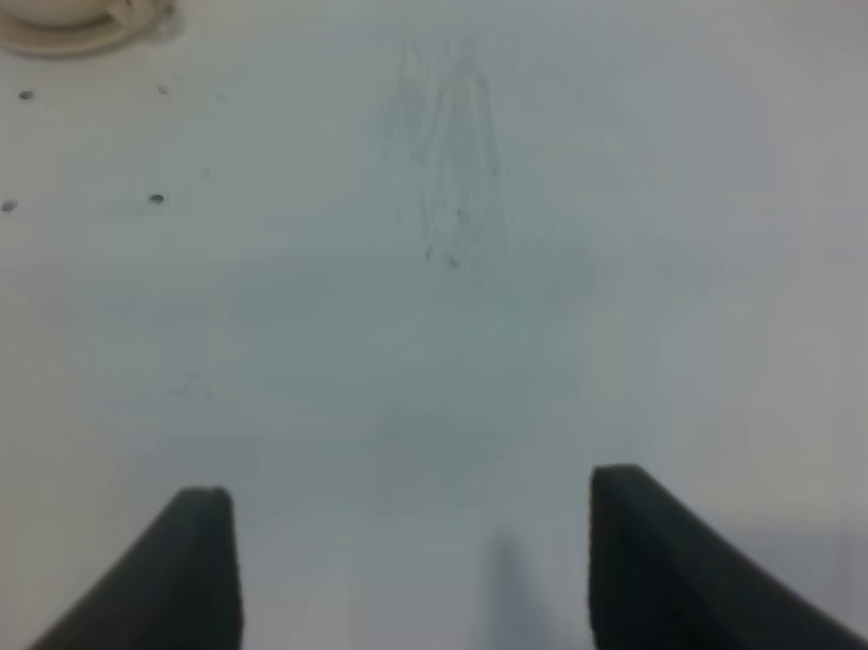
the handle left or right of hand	left
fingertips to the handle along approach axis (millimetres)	418
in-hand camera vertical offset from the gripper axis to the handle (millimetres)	4 up
